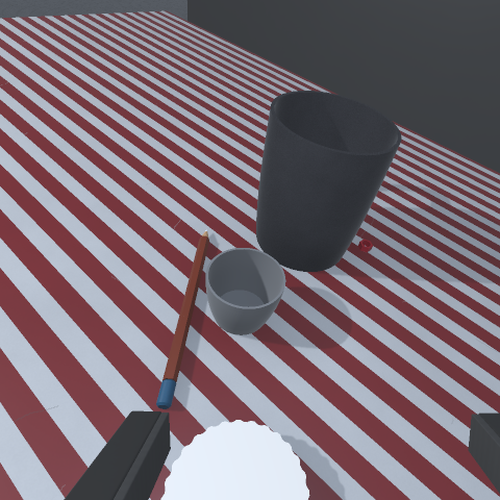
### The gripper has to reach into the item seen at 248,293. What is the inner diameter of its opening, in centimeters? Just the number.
4.2

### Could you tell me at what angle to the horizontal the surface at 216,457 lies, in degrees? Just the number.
0

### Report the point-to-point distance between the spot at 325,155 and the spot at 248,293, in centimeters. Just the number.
10.1

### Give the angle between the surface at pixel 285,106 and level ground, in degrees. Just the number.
90

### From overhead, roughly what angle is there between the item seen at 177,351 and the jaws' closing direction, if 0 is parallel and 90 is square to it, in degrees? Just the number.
89

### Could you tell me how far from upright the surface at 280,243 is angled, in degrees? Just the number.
5

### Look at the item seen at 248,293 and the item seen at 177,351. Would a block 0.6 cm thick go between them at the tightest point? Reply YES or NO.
YES.

